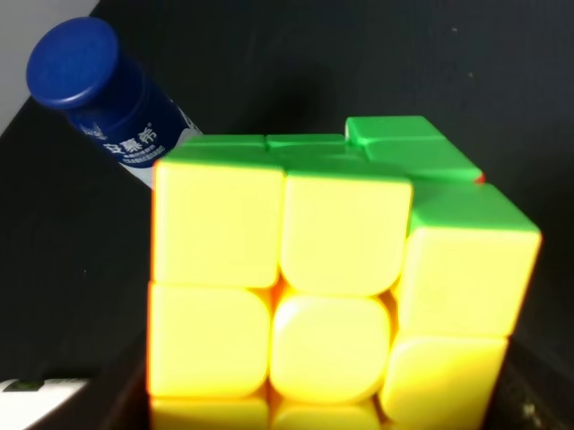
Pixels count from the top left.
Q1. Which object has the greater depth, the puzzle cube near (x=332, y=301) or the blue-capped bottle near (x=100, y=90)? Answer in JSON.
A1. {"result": "blue-capped bottle"}

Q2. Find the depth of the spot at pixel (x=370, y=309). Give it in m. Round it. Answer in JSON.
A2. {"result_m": 0.08}

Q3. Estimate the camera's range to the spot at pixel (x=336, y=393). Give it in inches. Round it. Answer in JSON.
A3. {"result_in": 4}

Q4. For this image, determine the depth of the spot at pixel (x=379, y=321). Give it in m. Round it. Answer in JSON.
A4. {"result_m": 0.09}

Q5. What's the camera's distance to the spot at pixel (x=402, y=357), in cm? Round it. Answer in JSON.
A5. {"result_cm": 9}

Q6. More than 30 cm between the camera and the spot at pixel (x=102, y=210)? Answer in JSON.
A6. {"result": true}

